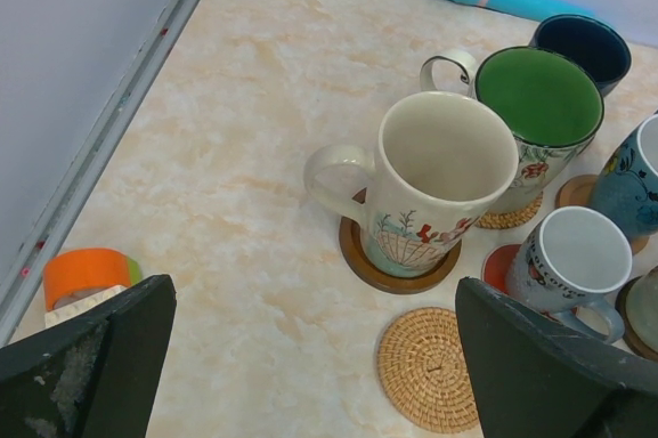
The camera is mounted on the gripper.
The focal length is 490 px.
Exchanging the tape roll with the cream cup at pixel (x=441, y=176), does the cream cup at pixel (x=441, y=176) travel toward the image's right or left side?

left

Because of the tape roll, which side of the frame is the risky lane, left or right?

left

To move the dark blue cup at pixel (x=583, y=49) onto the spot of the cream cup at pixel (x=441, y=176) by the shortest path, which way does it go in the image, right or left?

left

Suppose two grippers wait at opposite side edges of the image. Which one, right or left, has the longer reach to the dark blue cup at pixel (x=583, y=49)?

left

